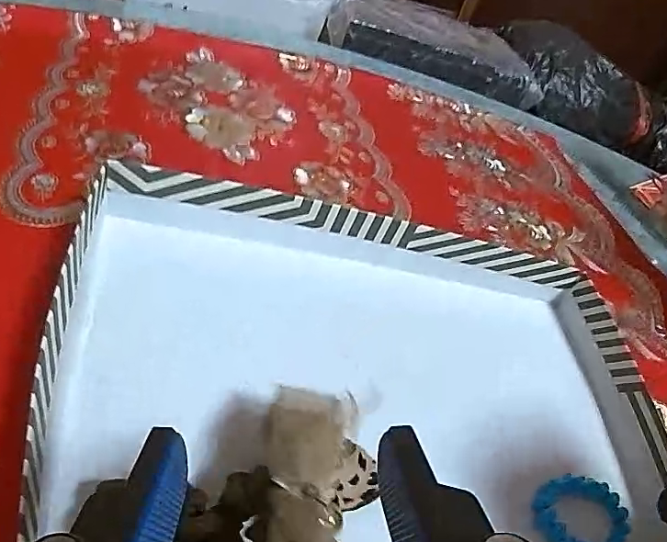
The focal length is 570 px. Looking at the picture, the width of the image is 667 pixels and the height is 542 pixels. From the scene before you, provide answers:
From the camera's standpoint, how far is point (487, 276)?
37.0cm

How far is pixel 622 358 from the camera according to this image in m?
0.334

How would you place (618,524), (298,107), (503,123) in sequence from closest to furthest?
(618,524)
(298,107)
(503,123)

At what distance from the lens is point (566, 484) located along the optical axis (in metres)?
0.271

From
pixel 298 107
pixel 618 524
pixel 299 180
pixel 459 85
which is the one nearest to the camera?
pixel 618 524

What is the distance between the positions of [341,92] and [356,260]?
25.9cm

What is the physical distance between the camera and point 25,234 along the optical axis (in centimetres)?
26.3

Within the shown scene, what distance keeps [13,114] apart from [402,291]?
284mm

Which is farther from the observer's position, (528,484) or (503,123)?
(503,123)

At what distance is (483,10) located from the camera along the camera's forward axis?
44.67 inches

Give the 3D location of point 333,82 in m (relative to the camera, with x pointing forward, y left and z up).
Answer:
(0.543, -0.002, 0.188)

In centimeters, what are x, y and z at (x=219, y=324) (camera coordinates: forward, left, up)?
(26.7, 5.5, -2.6)

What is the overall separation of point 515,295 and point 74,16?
1.452ft

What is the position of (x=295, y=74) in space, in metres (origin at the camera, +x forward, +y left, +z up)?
(0.523, 0.034, 0.190)

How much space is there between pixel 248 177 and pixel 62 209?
0.130m

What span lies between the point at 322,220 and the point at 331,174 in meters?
0.105

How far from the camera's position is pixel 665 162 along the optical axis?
98.9cm

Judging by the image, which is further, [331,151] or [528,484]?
[331,151]

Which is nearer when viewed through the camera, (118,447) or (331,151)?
(118,447)

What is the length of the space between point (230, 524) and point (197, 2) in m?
0.621

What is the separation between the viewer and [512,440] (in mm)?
288

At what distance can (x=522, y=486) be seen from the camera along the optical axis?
26.7 cm

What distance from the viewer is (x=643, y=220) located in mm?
661
